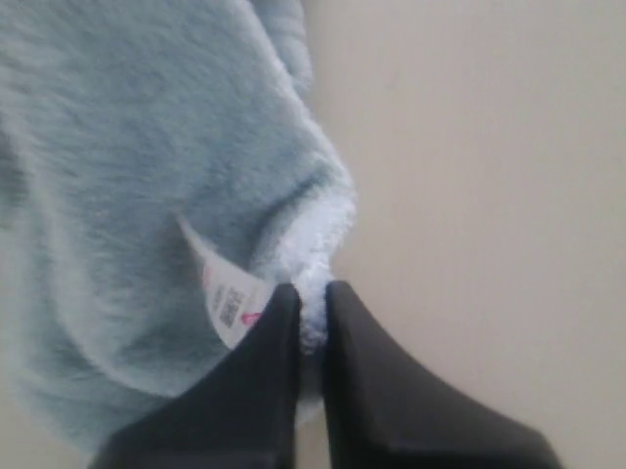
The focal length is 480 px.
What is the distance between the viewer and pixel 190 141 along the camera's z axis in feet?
0.530

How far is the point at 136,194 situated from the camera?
16.2 cm

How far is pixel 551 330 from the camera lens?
167mm

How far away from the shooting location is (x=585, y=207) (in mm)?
172

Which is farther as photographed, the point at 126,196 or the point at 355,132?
the point at 355,132

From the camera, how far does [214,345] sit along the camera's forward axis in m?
0.163

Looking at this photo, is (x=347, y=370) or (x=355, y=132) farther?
(x=355, y=132)

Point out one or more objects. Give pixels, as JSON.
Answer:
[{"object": "white label", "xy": [230, 298]}]

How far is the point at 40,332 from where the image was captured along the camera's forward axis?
6.76 inches

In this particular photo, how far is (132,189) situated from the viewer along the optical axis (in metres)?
0.161

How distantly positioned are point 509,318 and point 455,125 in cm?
7.3

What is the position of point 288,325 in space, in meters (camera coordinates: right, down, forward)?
(-0.004, 0.022, 0.092)

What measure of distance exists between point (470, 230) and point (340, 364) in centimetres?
11.0

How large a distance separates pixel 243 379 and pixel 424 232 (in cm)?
11.9

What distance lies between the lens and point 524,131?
179mm

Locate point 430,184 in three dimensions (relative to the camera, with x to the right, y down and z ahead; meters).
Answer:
(0.045, -0.011, 0.181)
